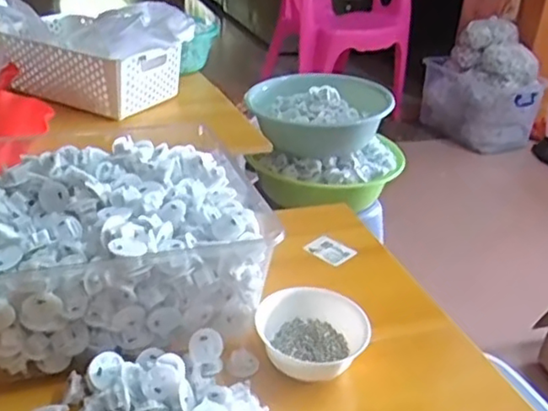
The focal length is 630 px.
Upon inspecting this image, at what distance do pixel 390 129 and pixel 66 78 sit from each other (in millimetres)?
1437

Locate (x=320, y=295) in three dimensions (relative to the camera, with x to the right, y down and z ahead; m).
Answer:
(0.050, 0.096, 0.681)

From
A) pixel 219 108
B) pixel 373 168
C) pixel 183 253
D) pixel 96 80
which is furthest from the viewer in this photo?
pixel 373 168

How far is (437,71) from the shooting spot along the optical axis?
2.224 meters

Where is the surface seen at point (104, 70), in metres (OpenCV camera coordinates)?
(-0.267, -0.213, 0.990)

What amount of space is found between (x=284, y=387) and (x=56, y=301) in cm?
22.9

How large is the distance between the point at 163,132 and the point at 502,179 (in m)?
1.392

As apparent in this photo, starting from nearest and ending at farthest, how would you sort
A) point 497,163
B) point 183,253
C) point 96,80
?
point 183,253 → point 96,80 → point 497,163

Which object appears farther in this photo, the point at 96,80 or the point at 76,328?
the point at 96,80

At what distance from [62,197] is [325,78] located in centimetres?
72.4

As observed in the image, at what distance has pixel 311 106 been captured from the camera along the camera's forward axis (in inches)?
48.51

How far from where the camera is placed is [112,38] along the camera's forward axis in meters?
1.005

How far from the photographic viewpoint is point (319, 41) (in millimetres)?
2049

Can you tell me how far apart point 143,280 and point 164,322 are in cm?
5.6

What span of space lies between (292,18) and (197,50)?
39.07 inches

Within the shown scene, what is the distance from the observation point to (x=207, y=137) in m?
0.804

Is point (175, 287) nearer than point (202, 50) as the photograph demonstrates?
Yes

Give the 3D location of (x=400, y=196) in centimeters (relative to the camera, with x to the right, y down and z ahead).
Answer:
(40.5, -2.8, 202.1)

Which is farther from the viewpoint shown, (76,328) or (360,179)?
(360,179)

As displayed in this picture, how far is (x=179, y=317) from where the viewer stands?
0.611 metres

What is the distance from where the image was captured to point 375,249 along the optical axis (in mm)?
848

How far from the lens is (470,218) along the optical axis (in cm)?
194.3

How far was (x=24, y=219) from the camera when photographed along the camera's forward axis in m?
0.641
